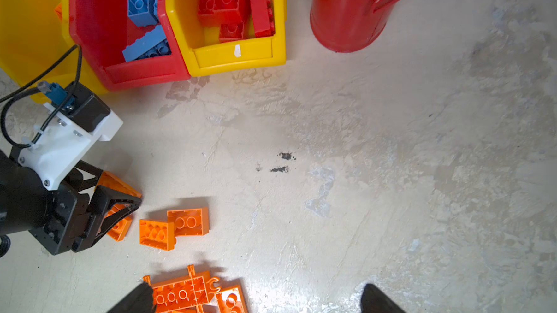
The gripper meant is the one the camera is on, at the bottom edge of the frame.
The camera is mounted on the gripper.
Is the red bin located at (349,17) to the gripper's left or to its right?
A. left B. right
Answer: B
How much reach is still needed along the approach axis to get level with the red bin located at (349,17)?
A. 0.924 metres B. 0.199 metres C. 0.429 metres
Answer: B
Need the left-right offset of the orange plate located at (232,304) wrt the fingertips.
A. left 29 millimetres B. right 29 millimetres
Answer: A
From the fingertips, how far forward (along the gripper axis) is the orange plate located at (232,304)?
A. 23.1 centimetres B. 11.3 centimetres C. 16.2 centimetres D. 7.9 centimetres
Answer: B
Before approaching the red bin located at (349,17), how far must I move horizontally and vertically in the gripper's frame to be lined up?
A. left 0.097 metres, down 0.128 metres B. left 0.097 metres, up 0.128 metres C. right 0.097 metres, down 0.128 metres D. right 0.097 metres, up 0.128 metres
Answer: D
